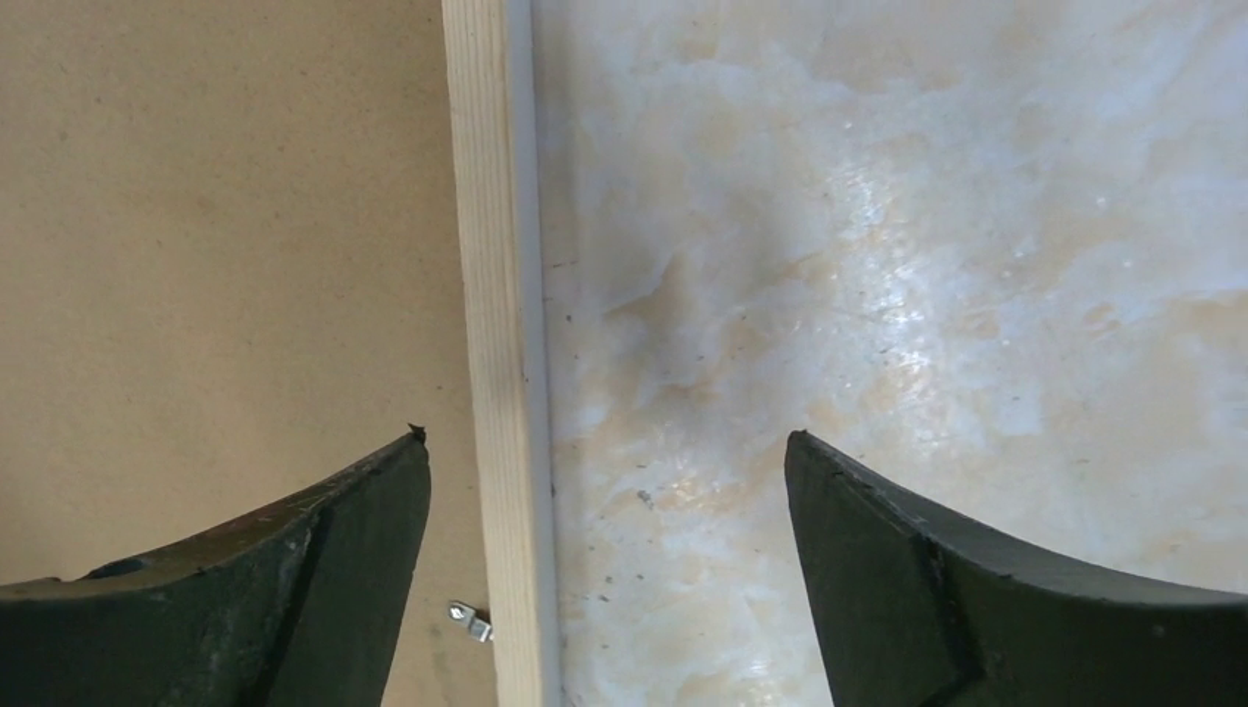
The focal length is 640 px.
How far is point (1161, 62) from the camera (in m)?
0.144
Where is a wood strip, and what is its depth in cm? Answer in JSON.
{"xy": [487, 121], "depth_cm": 16.2}
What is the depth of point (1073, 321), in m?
0.162
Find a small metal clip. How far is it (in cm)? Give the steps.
Pixel: (461, 611)
Edge pixels: (450, 601), (490, 638)
Span in the image = √((490 − 450)² + (638 − 601)²) = 54 px
Physical span ≈ 1.8 cm
Distance = focal length × physical span ÷ span in the image = 640 × 1.8 ÷ 54 = 21.3 cm
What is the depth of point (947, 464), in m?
0.176
